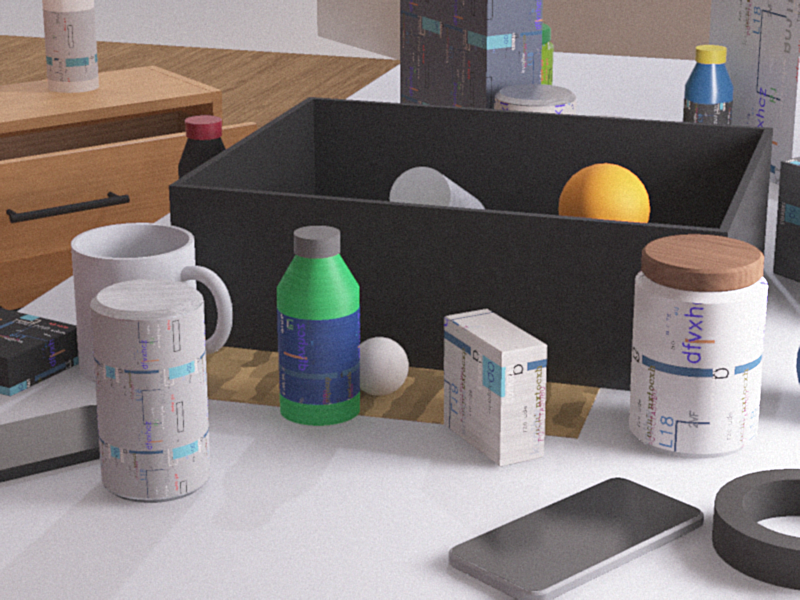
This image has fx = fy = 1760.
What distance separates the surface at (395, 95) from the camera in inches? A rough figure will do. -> 82
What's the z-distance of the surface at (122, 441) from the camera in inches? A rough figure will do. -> 41
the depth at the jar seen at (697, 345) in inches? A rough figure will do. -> 43
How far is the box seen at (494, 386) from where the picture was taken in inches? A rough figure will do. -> 43
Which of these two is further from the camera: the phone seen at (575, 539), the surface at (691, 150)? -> surface at (691, 150)
